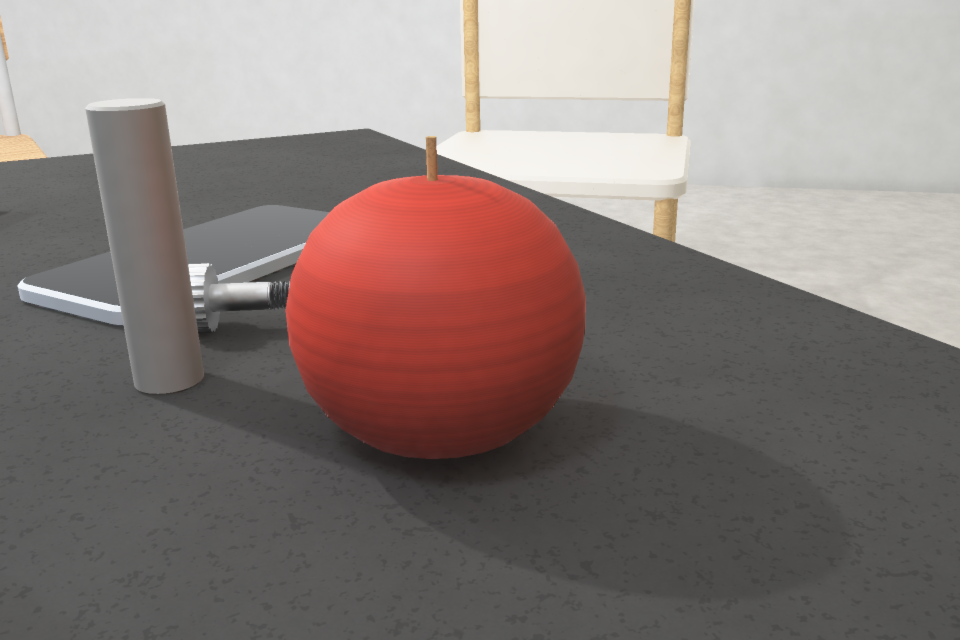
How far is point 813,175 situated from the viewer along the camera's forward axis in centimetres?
319.1

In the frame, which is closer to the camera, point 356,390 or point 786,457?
point 356,390

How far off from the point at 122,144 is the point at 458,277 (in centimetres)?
10.8

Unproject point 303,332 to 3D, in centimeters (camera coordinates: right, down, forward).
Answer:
(-4.0, 0.3, 19.8)

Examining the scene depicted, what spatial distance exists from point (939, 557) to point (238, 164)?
0.514 metres

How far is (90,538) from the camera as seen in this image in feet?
0.628

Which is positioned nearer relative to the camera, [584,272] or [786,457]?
[786,457]

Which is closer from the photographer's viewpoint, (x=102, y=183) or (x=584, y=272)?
(x=102, y=183)

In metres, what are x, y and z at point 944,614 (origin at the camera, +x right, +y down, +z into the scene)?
(0.088, 0.056, 0.164)

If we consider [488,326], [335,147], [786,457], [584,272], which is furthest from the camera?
[335,147]

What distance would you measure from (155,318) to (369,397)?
0.300 ft

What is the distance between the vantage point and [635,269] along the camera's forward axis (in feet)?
1.192

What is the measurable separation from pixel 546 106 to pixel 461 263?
3.255 meters

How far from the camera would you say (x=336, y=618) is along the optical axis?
0.544ft

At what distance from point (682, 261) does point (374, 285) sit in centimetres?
21.7

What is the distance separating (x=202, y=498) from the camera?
0.675ft

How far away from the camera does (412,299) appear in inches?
7.22

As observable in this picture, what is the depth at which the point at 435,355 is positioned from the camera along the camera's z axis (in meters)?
0.184

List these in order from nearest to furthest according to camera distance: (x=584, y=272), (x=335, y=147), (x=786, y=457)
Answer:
(x=786, y=457), (x=584, y=272), (x=335, y=147)

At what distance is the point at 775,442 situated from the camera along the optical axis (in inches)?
8.89

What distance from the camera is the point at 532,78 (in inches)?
63.69

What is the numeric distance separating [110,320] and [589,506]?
196 millimetres

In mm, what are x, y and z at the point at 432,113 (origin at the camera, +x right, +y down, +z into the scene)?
(-188, -817, 3443)
